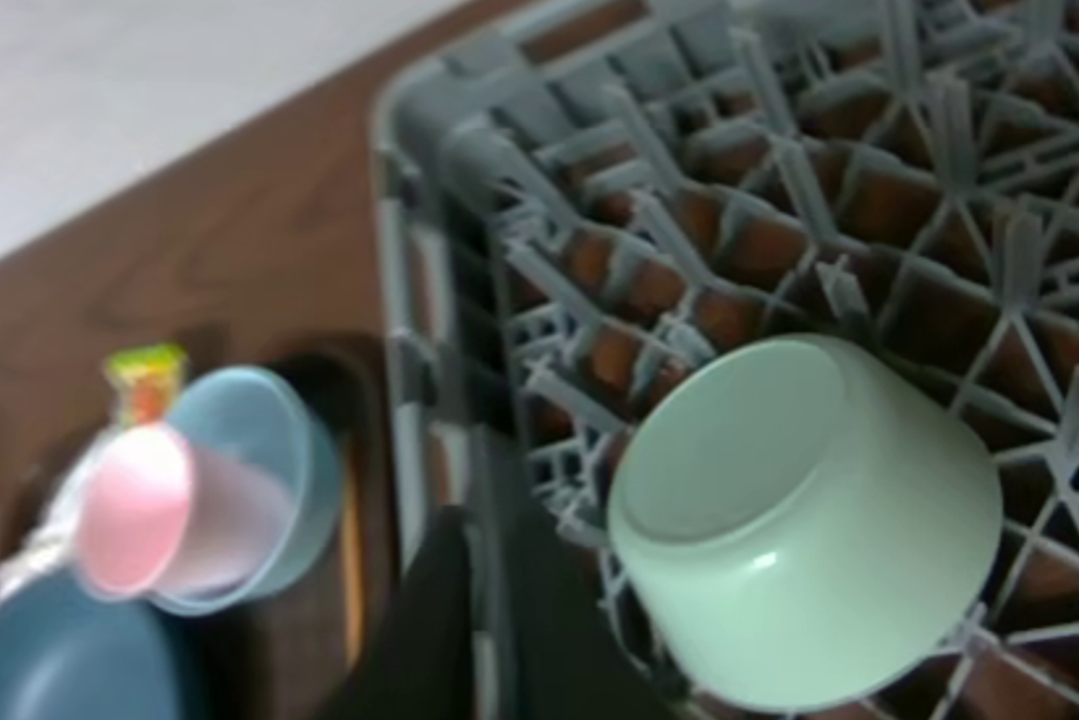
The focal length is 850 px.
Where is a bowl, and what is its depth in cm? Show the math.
Pixel: (805, 496)
Edge pixels: (650, 419), (942, 637)
Size in pixels = sqrt((942 - 650)^2 + (637 - 419)^2) = 364 px
Physical size ≈ 10.5 cm
Distance from the camera = focal length * physical size / size in pixels = 850 * 10.5 / 364 = 24.5 cm
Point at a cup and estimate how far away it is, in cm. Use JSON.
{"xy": [187, 514], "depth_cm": 37.0}
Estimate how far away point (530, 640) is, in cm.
6.4
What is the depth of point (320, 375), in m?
0.475
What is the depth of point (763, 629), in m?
0.235
